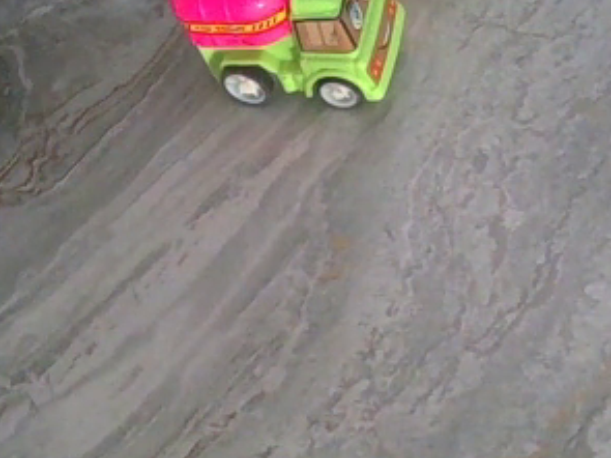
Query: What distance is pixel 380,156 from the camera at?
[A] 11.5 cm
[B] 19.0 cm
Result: [B]
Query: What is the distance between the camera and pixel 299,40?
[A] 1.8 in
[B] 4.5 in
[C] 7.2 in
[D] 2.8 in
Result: [C]
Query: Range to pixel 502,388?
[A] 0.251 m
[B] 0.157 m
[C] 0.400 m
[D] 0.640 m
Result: [B]
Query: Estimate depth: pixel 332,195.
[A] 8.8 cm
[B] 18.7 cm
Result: [B]
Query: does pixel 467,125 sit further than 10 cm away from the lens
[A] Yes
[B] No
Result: [A]
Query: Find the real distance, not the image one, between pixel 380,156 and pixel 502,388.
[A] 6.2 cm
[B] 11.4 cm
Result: [A]
